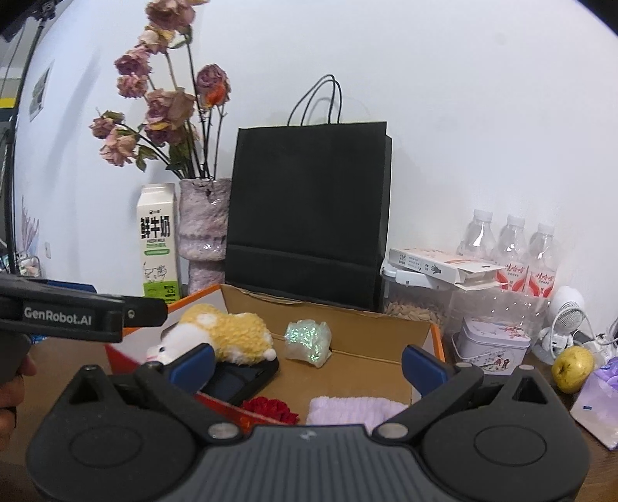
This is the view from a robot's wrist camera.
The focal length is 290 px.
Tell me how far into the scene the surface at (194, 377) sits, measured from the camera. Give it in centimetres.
10.0
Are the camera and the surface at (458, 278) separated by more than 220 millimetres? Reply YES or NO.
YES
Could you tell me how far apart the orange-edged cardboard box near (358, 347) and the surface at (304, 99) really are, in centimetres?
45.0
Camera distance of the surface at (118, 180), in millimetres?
727
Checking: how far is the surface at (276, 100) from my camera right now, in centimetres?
51.8
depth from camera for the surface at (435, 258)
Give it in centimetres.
35.4
